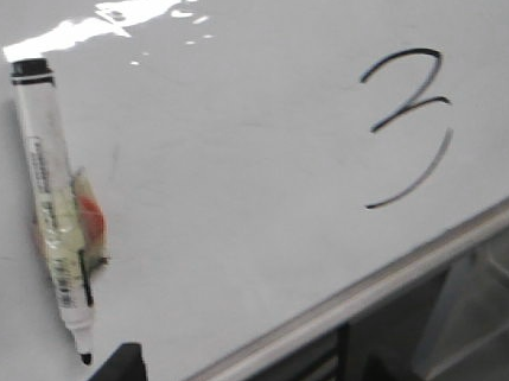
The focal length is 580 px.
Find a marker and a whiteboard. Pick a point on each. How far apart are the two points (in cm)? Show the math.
Marker: at (56, 204), depth ≈ 23.9 cm
Whiteboard: at (222, 115), depth ≈ 28.4 cm
Gap in the image plane ≈ 7.9 cm
Depth gap = 28.4 - 23.9 = 4.5 cm
Straight-line distance = √(gap in the image plane² + depth gap²) = √(7.9² + 4.5²) = 9.1 cm
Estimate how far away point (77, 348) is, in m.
0.27
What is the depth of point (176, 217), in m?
0.29
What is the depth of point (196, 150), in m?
0.28
